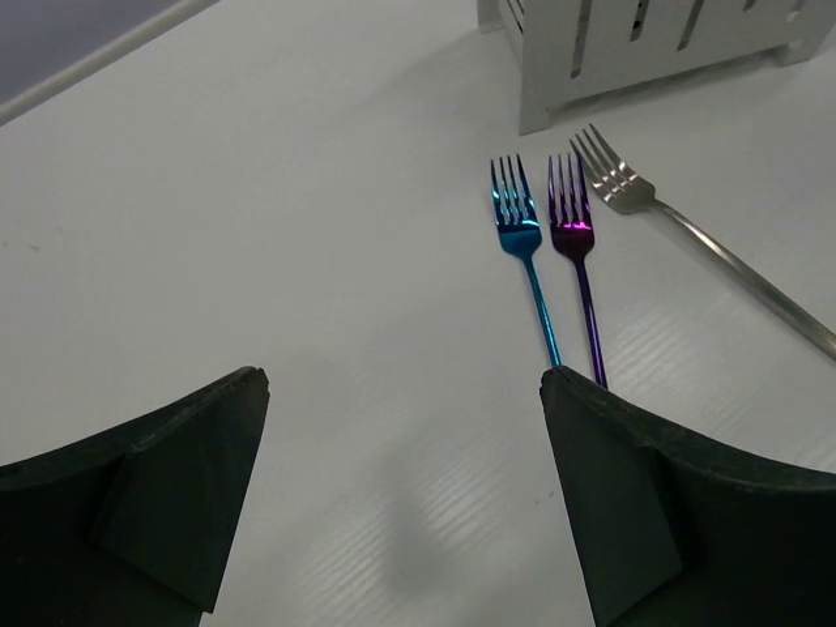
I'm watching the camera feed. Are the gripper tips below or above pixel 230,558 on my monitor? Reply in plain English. The gripper tips appear above pixel 230,558 in the photo.
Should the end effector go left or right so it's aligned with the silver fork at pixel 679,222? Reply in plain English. The side of the gripper that the silver fork at pixel 679,222 is on is the right.
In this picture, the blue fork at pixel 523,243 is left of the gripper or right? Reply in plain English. The blue fork at pixel 523,243 is positioned to the gripper's right.
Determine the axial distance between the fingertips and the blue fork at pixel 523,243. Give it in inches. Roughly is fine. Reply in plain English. The forward distance from the fingertips along the gripper's axis to the blue fork at pixel 523,243 is 5 inches.
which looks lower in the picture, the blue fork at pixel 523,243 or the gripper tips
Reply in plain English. In the picture, the gripper tips appear lower than the blue fork at pixel 523,243.
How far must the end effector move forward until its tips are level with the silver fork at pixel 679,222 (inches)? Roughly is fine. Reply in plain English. The fingertips would draw even with the silver fork at pixel 679,222 after a forward move of 6 inches.
